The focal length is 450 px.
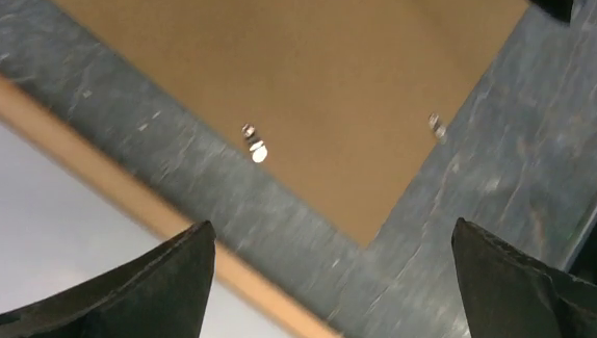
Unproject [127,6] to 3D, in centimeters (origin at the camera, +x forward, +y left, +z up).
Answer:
(25.9, 9.4, 9.0)

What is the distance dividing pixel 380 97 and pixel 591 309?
25.7cm

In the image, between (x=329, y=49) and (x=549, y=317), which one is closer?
(x=549, y=317)

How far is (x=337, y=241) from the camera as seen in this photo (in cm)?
31.6

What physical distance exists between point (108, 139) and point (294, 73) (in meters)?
0.118

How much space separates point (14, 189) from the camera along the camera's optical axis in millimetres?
246

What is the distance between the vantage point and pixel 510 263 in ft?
0.332

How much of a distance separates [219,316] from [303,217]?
8.2 centimetres

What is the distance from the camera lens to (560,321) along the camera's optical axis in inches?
3.02

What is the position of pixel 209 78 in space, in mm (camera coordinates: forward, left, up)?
(277, 53, 54)

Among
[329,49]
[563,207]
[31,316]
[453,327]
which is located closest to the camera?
[31,316]

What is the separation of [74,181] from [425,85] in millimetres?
240

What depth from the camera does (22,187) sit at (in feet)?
0.811

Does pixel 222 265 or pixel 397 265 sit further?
pixel 397 265

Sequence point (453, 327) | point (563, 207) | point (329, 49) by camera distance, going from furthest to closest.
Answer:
point (563, 207)
point (453, 327)
point (329, 49)

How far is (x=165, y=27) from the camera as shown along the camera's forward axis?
0.267 m

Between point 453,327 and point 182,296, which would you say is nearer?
point 182,296

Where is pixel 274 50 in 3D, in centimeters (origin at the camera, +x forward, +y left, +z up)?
(29.0, 1.5, 7.5)

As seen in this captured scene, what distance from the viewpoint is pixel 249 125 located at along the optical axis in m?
0.287

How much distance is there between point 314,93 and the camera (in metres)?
0.301

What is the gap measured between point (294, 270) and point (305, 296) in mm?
21

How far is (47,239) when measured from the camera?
0.827 ft

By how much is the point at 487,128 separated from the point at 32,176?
0.317 meters
